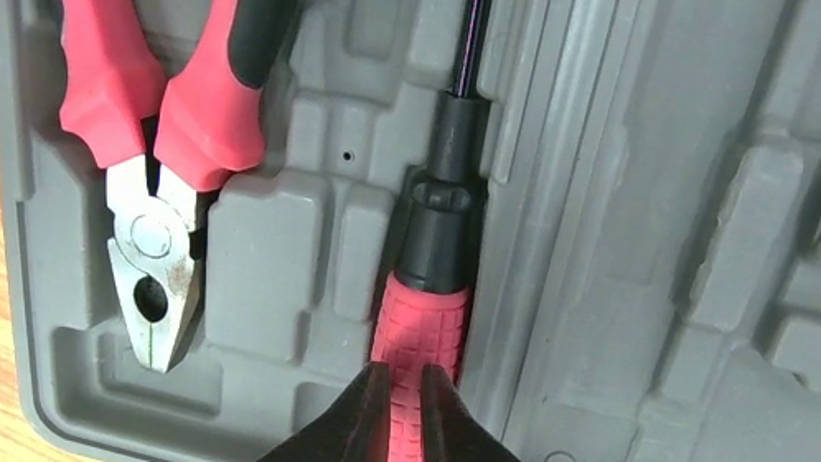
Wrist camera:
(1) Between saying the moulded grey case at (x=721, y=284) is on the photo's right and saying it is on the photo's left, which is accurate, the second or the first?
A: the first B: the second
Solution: A
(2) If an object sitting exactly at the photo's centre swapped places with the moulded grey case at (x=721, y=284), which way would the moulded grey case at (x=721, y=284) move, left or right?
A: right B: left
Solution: B
